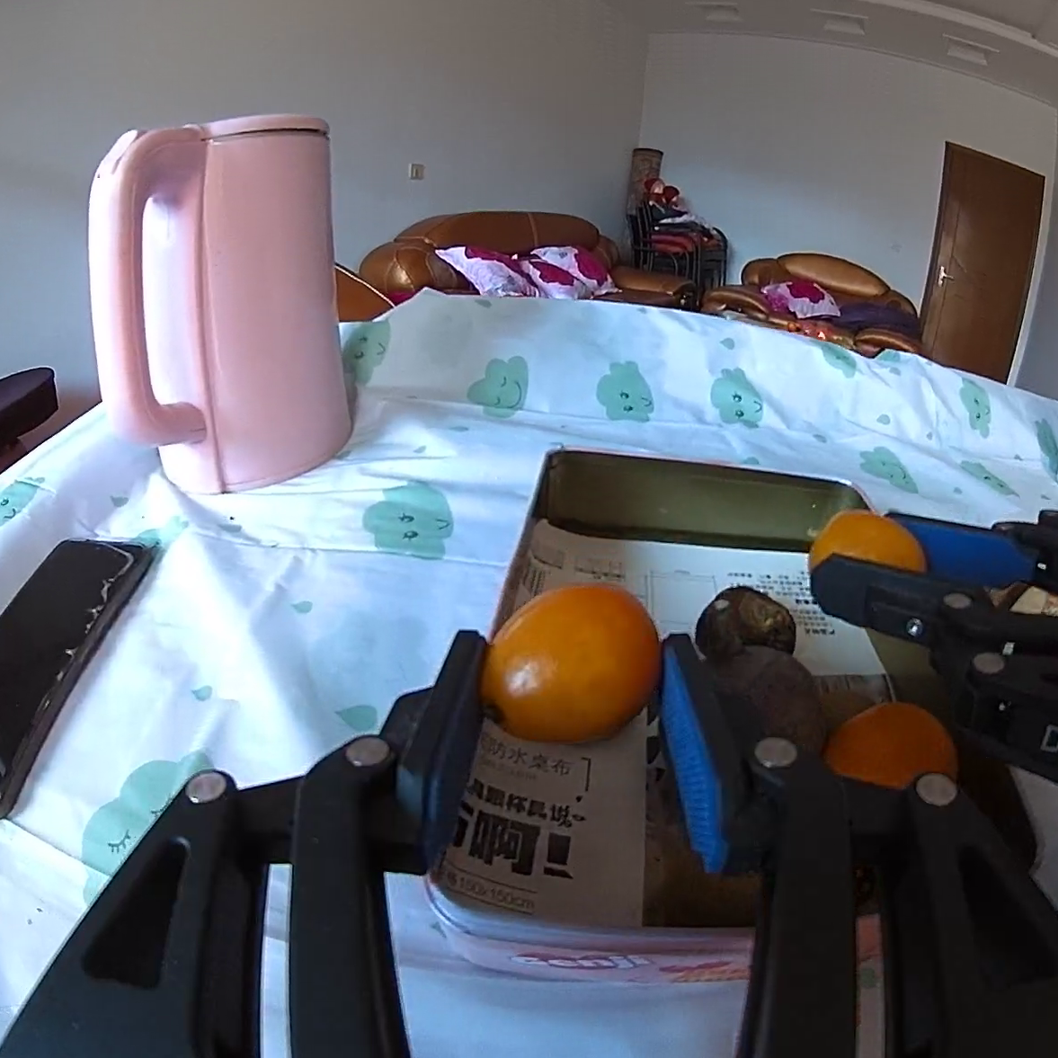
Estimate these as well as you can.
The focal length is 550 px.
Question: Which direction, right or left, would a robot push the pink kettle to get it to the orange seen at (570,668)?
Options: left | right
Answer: right

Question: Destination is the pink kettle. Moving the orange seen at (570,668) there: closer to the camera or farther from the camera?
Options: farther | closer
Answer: farther

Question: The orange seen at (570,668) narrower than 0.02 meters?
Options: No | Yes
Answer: No

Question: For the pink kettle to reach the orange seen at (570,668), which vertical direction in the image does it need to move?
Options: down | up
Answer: down

